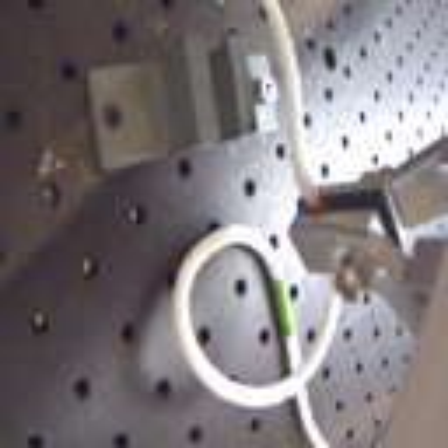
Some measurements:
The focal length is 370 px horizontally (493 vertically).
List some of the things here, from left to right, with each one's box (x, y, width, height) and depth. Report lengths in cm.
gray metal bracket: [88, 35, 192, 137]; 12.0 cm
white cable: [175, 224, 165, 186]; 15.1 cm
white cable: [284, 336, 45, 112]; 17.9 cm

